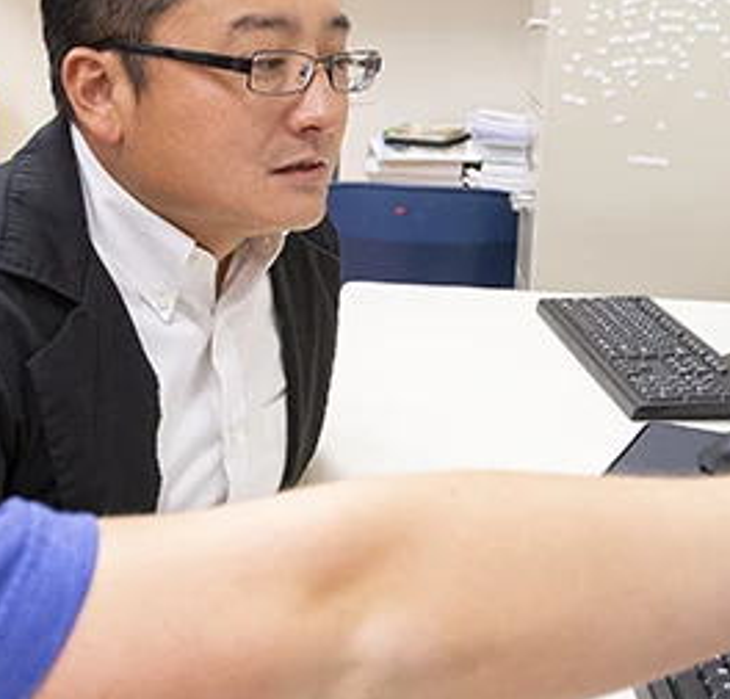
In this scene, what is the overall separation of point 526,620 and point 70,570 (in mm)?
176

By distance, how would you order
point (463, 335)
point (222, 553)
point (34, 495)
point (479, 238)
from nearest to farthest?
point (222, 553) → point (34, 495) → point (463, 335) → point (479, 238)

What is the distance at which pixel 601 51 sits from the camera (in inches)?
90.8

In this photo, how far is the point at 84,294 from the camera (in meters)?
1.24

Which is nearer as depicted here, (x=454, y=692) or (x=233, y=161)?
(x=454, y=692)

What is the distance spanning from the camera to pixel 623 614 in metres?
0.56

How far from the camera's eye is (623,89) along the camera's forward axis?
2.32 metres

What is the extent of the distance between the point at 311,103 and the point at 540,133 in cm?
104

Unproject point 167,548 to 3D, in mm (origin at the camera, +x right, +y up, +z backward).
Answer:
(-73, -74, -526)

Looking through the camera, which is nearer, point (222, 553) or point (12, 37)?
point (222, 553)

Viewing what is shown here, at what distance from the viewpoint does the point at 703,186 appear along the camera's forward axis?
2.33m

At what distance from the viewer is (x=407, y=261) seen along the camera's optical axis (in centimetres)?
286

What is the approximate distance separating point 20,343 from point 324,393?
37cm

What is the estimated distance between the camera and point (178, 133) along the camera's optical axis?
54.4 inches

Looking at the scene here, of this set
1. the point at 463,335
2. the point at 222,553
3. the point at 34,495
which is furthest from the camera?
the point at 463,335

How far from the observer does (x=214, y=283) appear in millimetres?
1412

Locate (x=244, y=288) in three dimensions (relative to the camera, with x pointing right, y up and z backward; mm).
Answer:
(-122, 63, -1442)

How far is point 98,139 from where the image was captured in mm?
1418

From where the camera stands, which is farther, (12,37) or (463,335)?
(12,37)

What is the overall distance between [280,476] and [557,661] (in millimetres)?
887

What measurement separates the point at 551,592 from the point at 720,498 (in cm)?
10

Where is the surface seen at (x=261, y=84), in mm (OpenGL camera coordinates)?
(-102, 264, -1391)

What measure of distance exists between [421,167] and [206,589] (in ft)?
8.08
